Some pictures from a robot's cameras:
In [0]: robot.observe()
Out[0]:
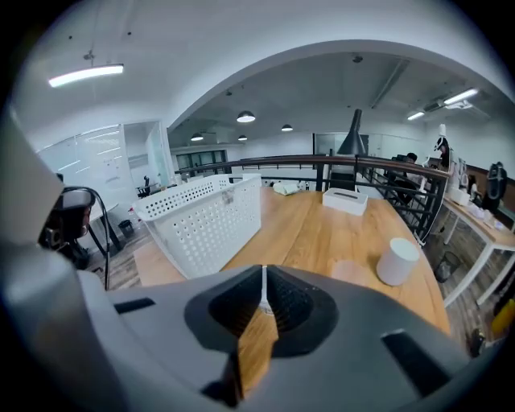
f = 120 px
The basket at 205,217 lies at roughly 23.5 centimetres from the camera.
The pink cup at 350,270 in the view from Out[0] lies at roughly 25.3 centimetres from the camera.
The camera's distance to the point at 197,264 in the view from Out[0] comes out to 22.8 centimetres.
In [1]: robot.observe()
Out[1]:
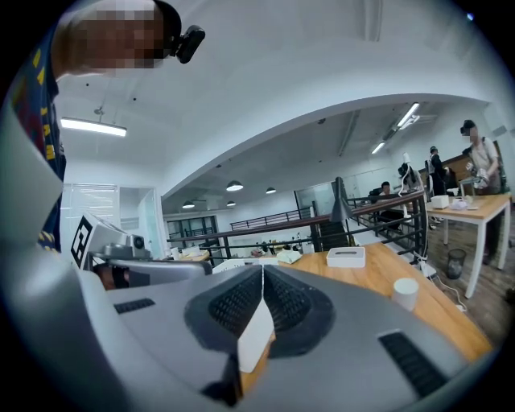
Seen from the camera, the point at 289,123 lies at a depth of 127.4 centimetres.
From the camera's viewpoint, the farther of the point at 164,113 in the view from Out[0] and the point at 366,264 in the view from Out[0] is the point at 164,113 in the view from Out[0].
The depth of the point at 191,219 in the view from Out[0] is 20.5 centimetres.
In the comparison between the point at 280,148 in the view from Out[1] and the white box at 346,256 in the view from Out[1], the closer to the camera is the white box at 346,256 in the view from Out[1].
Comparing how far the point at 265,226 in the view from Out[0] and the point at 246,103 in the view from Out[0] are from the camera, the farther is the point at 246,103 in the view from Out[0].
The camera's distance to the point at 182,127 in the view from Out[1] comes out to 226.9 centimetres.
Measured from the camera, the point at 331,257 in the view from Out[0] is 30.2 centimetres away.
